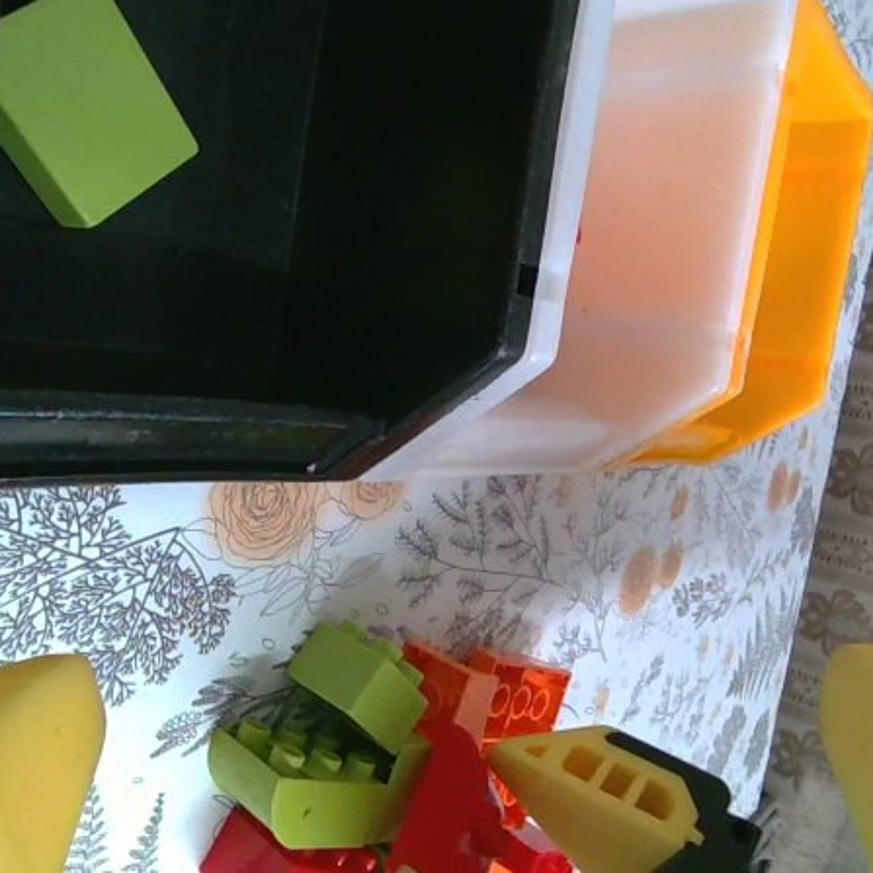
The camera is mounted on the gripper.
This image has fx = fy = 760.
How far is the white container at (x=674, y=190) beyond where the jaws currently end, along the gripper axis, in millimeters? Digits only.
203

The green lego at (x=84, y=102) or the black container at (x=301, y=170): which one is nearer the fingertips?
green lego

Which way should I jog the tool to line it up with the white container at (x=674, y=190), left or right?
right

